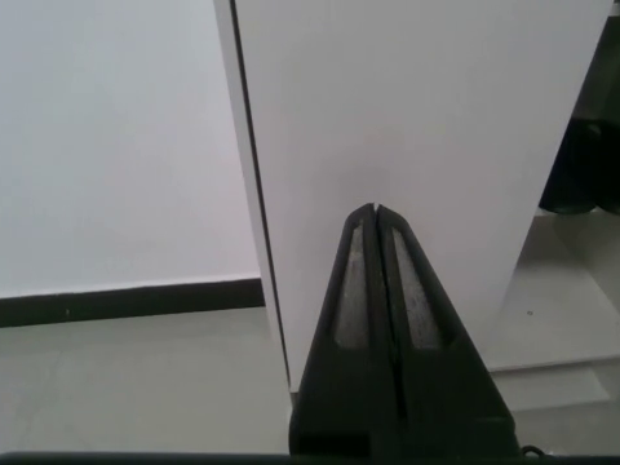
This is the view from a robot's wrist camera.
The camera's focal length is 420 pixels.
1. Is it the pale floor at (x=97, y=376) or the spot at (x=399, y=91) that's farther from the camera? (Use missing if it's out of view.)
The pale floor at (x=97, y=376)
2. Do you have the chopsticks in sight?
No
